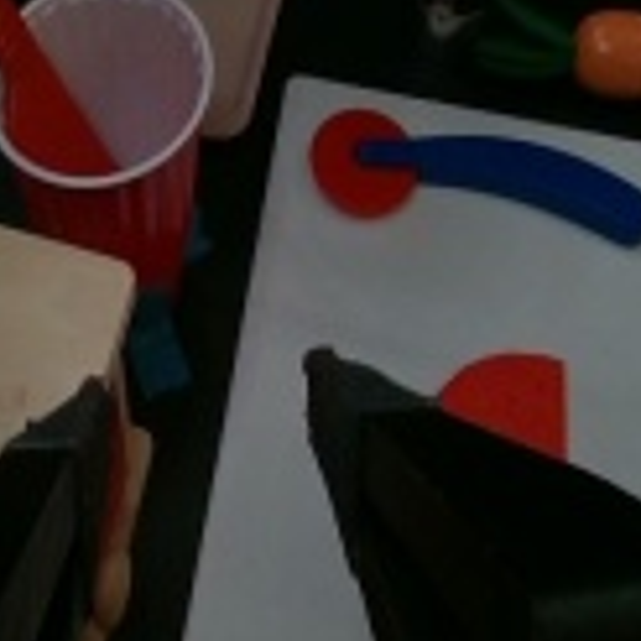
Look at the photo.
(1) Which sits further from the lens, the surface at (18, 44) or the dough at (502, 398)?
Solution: The dough at (502, 398)
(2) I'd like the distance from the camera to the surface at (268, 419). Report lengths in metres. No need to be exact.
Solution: About 0.38 m
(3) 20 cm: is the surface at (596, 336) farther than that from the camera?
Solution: Yes
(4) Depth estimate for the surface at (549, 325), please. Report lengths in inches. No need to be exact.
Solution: About 16 in
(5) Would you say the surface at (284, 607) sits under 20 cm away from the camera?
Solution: No
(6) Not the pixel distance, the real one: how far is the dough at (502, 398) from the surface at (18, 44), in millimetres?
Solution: About 248 mm
